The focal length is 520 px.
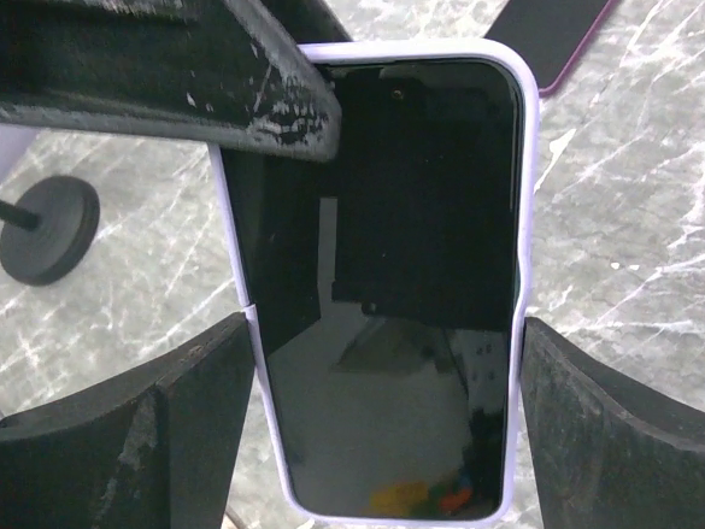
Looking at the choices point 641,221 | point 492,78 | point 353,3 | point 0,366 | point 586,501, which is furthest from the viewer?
point 0,366

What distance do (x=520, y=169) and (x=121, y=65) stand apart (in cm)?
8.5

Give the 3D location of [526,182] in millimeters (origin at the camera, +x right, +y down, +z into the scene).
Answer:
(39, -18, 113)

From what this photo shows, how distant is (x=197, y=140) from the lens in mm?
112

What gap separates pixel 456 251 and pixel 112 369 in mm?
393

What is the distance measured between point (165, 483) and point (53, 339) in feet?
1.47

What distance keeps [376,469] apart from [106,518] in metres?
0.09

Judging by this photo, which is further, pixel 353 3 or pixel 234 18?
pixel 353 3

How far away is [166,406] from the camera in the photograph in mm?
96

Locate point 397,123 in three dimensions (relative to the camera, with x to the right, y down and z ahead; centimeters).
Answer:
(1.0, -3.1, 11.5)

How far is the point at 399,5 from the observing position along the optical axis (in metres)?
0.44

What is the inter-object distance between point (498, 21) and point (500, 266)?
327mm

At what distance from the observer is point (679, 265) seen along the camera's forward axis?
0.28 metres

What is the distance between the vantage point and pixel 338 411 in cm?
15.1

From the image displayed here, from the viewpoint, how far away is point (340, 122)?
11.6 centimetres

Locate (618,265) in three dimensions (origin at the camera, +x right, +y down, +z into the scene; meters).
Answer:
(0.158, 0.001, 0.296)

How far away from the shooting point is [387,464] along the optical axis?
15.6 centimetres

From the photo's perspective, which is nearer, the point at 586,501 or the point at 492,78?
the point at 586,501

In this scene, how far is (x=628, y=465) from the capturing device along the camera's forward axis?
0.228ft

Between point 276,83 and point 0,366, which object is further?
point 0,366

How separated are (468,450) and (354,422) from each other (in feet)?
0.11

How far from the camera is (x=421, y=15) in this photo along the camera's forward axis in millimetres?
423

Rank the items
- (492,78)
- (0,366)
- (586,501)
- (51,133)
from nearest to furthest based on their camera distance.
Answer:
(586,501), (492,78), (0,366), (51,133)
